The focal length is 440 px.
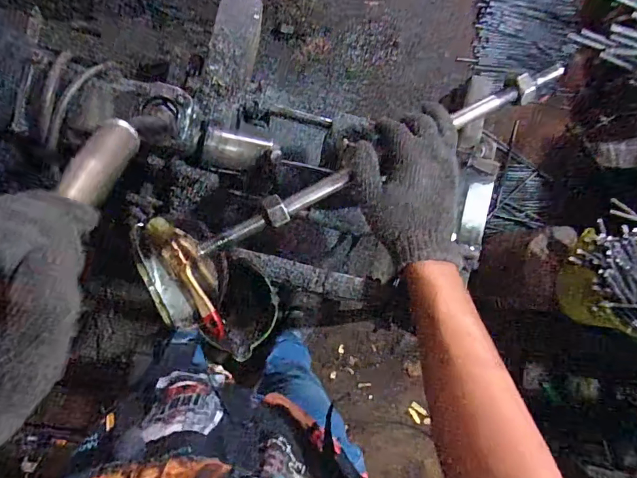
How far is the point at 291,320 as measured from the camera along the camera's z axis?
1233 mm

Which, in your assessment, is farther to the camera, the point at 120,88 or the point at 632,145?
the point at 632,145

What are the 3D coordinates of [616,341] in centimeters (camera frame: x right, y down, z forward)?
(77.3, 26.5, 114.8)

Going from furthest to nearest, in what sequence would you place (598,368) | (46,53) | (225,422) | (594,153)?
(594,153)
(598,368)
(46,53)
(225,422)

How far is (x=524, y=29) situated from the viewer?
1.406m

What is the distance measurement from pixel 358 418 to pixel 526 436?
1.122 m

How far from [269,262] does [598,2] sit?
1348 millimetres

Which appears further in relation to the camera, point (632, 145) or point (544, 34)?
point (544, 34)

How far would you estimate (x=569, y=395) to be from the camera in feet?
4.326

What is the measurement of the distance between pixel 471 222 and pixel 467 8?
1058mm

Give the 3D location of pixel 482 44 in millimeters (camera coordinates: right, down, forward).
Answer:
(531, -628, 1429)

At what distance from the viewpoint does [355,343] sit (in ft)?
4.486

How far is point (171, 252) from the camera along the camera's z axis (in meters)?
0.579

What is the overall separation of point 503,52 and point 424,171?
126.2cm

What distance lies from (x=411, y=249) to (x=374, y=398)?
1.090m

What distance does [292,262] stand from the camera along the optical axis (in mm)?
731

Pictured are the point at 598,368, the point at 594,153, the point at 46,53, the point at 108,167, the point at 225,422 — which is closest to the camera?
the point at 108,167

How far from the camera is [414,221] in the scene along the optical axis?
0.407 meters

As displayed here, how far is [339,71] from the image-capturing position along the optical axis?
137.4 cm

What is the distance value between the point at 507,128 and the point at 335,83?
59.9 cm

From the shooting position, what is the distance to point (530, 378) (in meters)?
1.442

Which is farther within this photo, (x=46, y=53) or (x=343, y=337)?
(x=343, y=337)

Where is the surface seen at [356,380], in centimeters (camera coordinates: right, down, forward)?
(11.9, 43.9, 137.9)
